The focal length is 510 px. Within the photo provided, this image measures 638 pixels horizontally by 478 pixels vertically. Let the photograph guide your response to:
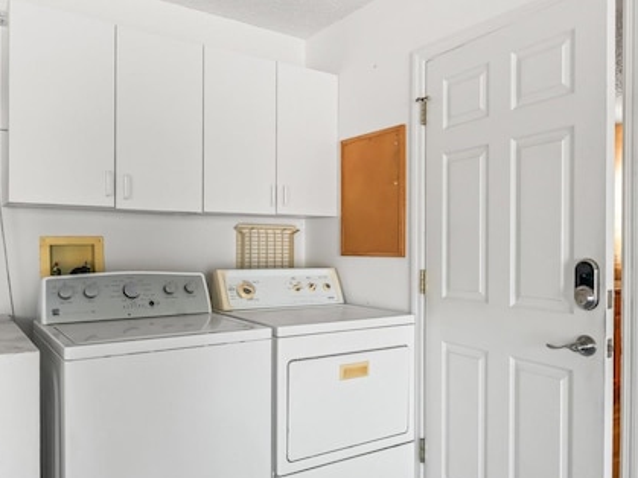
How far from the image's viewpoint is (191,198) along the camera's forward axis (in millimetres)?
2377

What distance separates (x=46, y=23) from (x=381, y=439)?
220cm

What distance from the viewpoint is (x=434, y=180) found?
229cm

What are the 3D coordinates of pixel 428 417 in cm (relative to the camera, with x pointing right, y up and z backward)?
(49, -80, -232)

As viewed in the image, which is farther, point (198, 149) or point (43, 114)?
point (198, 149)

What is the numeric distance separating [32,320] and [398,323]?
1639mm

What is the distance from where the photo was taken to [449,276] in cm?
223

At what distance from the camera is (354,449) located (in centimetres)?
215

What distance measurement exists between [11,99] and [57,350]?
101 centimetres

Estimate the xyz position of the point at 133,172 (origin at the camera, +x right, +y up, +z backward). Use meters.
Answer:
(-0.82, 0.29, -2.23)

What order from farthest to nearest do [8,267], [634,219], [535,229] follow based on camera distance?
[8,267] → [535,229] → [634,219]

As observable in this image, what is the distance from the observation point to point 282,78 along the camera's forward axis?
2.66 m

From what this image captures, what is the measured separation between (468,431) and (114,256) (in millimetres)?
1799

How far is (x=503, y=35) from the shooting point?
6.44 feet

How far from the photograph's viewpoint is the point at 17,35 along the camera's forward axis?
1.95 m

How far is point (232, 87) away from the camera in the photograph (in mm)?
2493

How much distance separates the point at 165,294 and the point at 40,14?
1.25 m

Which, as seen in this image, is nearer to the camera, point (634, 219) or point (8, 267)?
point (634, 219)

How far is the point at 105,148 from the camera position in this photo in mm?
2153

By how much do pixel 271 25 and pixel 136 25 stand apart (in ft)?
2.49

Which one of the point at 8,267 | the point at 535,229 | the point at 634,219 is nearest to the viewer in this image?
the point at 634,219

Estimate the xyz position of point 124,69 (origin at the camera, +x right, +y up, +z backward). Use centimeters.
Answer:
(-85, 74, -219)

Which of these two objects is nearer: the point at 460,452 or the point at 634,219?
the point at 634,219
